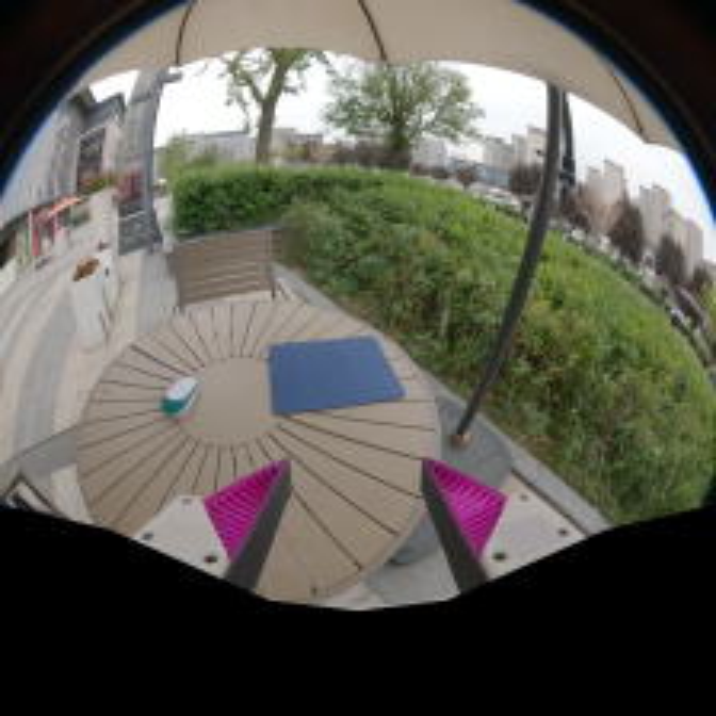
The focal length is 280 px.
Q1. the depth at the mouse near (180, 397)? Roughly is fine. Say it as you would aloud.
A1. four hundred thirty-one millimetres

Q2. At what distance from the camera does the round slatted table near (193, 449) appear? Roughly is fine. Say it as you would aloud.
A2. three hundred eighty-eight millimetres

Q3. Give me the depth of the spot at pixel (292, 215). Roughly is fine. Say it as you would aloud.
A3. two thousand six hundred eighty-three millimetres

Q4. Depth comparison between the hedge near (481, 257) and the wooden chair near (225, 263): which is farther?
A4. the hedge

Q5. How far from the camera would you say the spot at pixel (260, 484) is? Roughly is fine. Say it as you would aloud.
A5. one hundred twenty-two millimetres

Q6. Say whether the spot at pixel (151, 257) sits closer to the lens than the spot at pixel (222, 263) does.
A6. no

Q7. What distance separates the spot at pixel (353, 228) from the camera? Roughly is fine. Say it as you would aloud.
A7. two thousand four hundred ninety-eight millimetres

